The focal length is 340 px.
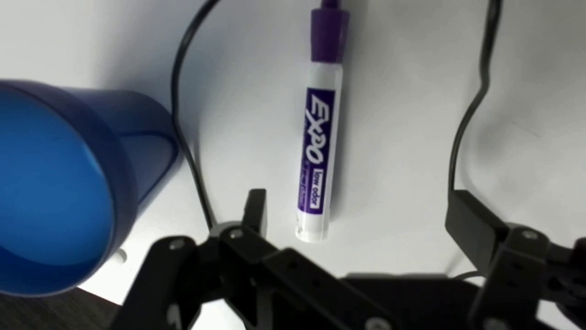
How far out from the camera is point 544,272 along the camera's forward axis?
92 millimetres

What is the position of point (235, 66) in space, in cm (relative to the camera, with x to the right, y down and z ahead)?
(-3.2, -5.3, 18.0)

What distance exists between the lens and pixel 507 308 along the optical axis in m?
0.075

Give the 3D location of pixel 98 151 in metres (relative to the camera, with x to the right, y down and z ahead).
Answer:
(-0.064, -0.004, 0.110)

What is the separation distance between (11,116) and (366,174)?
0.163 m

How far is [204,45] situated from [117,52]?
0.048m

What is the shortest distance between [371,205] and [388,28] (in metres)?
0.096

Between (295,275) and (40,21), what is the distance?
7.78 inches

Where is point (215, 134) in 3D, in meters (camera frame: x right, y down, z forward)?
(-0.045, -0.018, 0.191)

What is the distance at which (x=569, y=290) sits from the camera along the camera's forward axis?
0.112 meters

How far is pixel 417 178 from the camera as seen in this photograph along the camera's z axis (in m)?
0.189

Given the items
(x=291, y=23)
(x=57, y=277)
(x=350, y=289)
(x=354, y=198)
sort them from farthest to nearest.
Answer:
(x=354, y=198)
(x=291, y=23)
(x=57, y=277)
(x=350, y=289)

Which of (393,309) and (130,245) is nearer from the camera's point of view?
(393,309)

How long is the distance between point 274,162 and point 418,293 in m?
0.117

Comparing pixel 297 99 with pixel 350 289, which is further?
pixel 297 99

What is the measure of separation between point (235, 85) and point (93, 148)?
0.090 meters

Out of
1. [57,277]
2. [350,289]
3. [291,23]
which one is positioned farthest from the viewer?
[291,23]

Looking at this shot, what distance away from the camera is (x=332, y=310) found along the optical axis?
0.240 feet

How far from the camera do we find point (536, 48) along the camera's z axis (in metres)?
0.166

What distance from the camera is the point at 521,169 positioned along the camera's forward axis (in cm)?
18.3

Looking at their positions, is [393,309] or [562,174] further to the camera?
[562,174]

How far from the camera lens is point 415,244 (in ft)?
0.657

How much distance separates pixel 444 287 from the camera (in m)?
0.093
